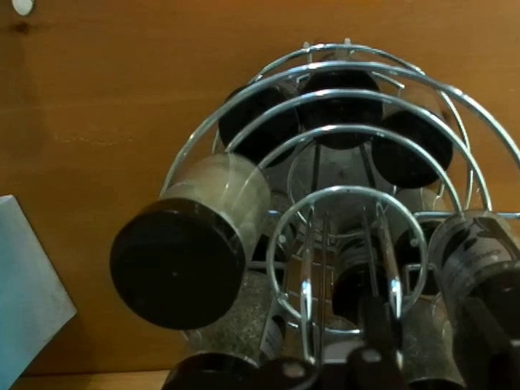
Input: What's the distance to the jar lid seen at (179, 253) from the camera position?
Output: 178mm
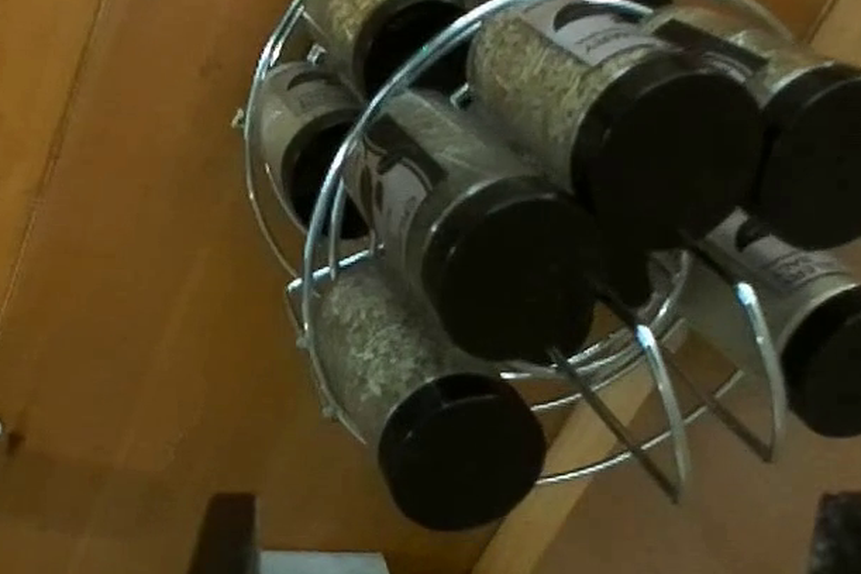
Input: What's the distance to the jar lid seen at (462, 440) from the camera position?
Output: 257mm
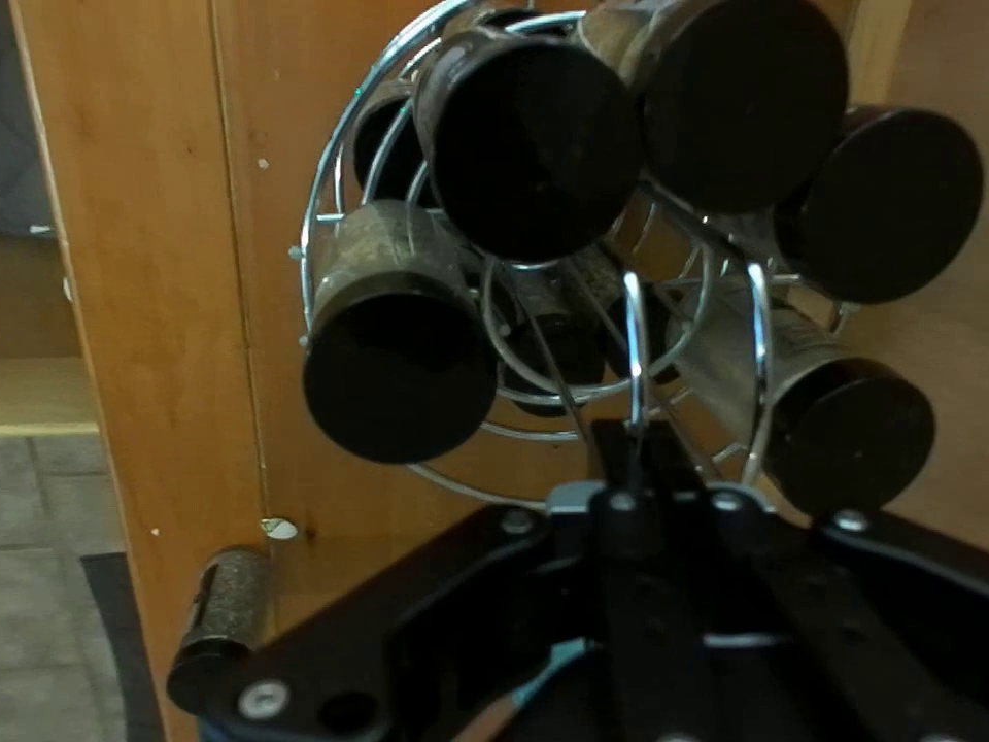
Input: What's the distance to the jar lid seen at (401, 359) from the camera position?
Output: 164mm
